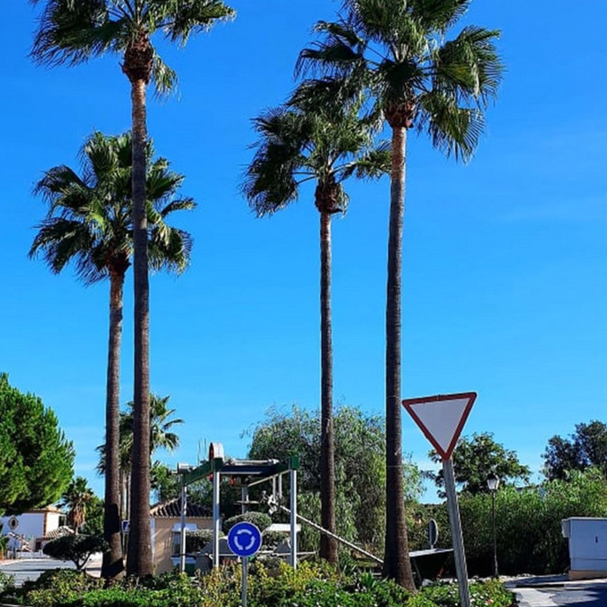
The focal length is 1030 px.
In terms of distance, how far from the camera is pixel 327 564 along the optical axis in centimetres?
2310

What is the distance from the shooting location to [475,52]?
935 inches

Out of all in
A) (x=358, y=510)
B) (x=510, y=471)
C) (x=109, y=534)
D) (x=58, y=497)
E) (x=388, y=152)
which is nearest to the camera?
(x=109, y=534)

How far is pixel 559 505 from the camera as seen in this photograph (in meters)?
45.9

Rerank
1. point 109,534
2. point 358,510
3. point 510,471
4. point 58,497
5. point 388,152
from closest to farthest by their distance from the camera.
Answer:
point 109,534
point 388,152
point 358,510
point 58,497
point 510,471

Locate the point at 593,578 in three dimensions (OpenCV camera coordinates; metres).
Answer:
(10.94, 10.42, 39.59)

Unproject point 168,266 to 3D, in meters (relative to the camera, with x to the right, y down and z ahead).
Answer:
(-3.76, -1.02, 28.72)

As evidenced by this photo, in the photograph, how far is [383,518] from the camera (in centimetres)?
4638

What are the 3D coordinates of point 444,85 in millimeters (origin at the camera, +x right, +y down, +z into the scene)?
(3152, -4897, 23778)

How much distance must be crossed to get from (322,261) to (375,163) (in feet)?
11.0

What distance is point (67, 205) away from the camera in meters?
28.2

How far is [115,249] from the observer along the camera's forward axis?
27.8m

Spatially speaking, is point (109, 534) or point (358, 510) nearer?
point (109, 534)

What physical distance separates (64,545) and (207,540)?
13920 millimetres

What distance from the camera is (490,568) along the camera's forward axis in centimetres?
4681

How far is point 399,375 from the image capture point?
74.7 feet

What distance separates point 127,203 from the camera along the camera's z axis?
28.0m

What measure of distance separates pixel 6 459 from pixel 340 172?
27.3m

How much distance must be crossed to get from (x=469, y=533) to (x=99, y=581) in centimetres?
3009

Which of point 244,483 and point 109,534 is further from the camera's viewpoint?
point 244,483

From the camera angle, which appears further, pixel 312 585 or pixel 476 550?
pixel 476 550

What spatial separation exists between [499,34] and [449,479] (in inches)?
690

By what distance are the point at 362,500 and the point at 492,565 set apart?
6375 mm
